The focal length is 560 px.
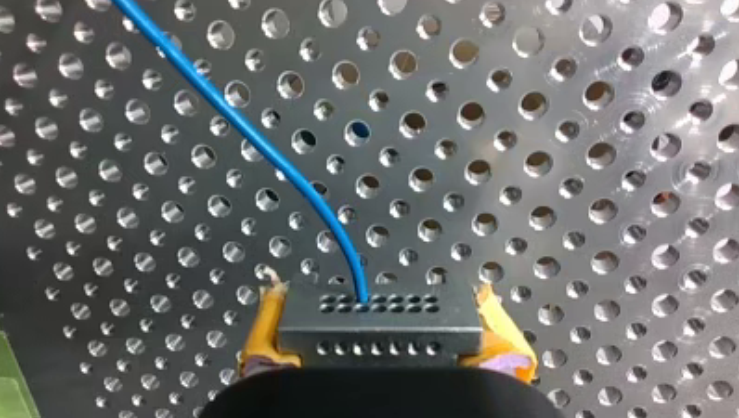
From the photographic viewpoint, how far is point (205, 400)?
0.259 meters

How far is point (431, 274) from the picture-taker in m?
0.221

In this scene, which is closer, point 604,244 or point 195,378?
point 604,244

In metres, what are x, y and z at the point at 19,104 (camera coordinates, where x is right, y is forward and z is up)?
(-0.135, 0.219, 0.040)

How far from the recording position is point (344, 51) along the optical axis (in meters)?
0.190

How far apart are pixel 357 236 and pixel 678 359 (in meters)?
0.132

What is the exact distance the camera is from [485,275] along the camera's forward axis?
0.707 feet

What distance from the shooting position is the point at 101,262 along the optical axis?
0.241m

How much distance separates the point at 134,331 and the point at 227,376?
4.6 centimetres

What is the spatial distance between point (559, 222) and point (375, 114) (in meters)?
0.076

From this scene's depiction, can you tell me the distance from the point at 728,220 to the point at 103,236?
9.33 inches

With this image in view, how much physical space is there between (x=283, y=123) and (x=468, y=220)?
3.00 inches

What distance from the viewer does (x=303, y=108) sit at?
0.200 m

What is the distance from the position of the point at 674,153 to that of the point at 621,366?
86mm

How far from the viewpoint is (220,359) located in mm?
248

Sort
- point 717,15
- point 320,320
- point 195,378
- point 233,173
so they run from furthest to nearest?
point 195,378
point 233,173
point 717,15
point 320,320

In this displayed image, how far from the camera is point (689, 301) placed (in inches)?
8.03

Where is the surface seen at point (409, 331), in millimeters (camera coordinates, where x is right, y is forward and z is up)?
(8, 117, -26)

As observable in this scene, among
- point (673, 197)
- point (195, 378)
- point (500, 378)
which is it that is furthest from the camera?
point (195, 378)

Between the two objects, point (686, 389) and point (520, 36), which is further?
point (686, 389)

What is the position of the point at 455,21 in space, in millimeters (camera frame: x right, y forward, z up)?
(28, 181, 60)

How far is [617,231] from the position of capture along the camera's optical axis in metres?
0.198

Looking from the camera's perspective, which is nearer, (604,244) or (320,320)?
(320,320)
